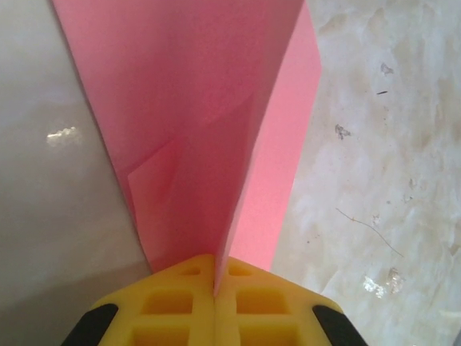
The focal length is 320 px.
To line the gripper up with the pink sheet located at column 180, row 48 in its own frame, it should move 1.0 cm to the left and 6.0 cm up.
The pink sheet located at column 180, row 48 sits 9.0 cm from the camera.
